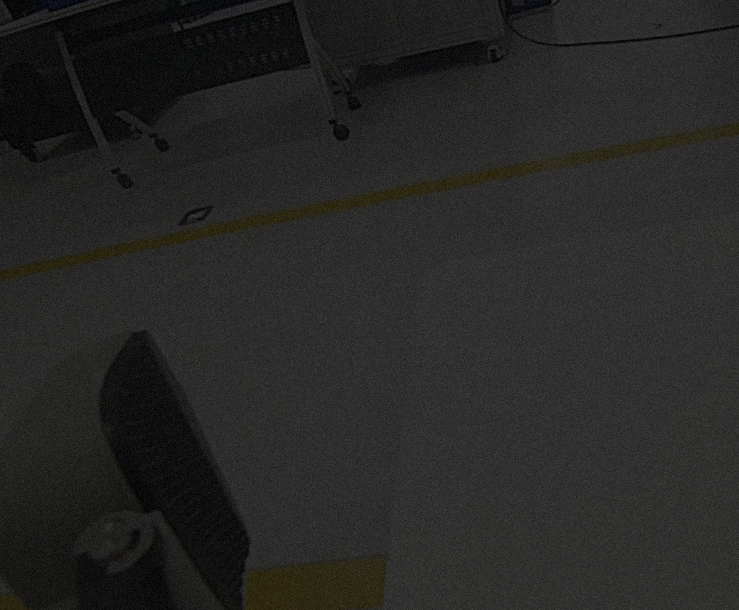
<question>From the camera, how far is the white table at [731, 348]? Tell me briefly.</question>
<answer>Looks like 0.34 meters.</answer>
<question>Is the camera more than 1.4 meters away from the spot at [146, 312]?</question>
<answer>yes</answer>
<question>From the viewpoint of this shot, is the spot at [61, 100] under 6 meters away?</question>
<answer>yes</answer>
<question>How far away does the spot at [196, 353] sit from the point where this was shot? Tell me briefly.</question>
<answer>The depth is 1.92 meters.</answer>
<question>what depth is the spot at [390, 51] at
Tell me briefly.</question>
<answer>Roughly 3.32 meters from the viewpoint.</answer>
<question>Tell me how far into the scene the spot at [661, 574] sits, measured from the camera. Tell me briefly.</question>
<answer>About 0.26 meters.</answer>
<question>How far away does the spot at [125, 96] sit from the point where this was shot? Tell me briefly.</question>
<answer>Around 3.17 meters.</answer>
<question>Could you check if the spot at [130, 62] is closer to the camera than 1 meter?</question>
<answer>no</answer>
